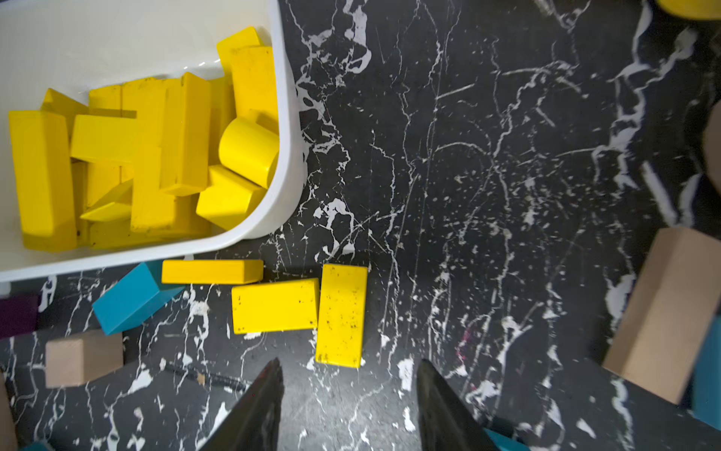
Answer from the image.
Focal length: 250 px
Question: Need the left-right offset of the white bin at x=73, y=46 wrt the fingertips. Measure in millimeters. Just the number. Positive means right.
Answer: -180

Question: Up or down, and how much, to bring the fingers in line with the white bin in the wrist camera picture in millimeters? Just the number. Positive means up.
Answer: 114

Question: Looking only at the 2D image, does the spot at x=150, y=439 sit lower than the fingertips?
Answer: yes

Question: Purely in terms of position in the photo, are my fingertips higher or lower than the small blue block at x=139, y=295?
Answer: lower

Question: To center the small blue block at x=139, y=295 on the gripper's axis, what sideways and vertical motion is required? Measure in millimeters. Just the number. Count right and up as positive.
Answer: (-146, -28)

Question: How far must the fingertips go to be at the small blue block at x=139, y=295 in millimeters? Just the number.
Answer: 166

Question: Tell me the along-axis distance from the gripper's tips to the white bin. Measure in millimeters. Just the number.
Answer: 131

